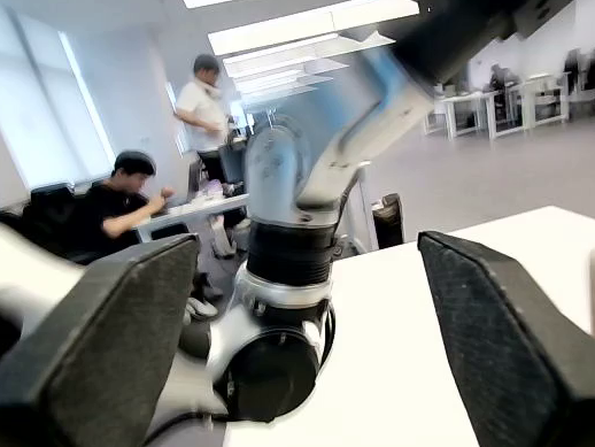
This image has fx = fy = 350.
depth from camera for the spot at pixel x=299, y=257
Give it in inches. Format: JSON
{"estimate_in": 9.1}
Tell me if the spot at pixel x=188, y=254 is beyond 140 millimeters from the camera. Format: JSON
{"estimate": false}
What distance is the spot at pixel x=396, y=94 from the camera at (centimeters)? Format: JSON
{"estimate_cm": 17.1}
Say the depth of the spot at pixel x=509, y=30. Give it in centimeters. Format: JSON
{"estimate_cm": 15.9}
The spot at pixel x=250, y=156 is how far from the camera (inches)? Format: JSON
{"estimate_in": 8.2}
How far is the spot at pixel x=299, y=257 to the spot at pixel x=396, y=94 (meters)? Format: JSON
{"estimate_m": 0.115}
